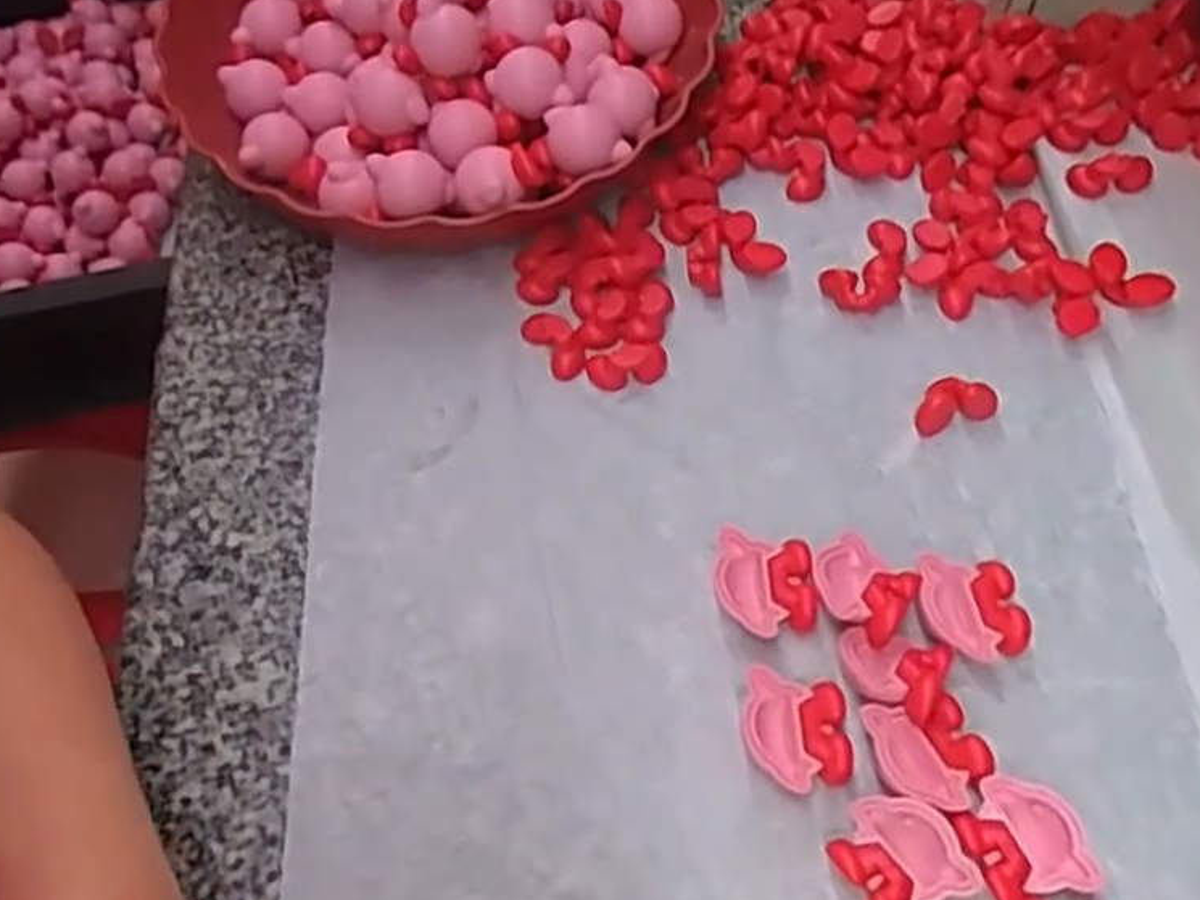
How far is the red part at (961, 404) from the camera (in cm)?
42.5
